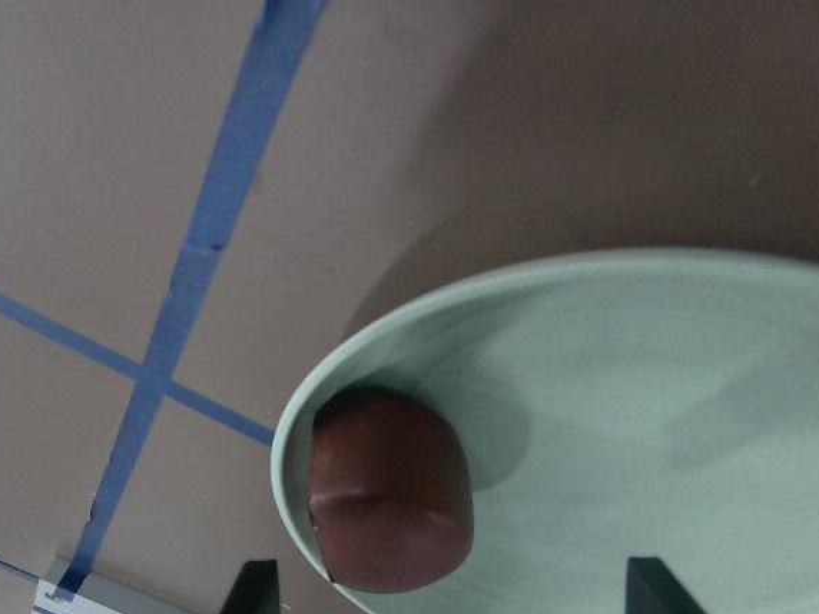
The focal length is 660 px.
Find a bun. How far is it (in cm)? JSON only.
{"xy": [391, 493], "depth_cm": 15.4}
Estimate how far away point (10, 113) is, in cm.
15.1
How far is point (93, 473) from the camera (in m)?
0.263
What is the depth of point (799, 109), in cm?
11.3
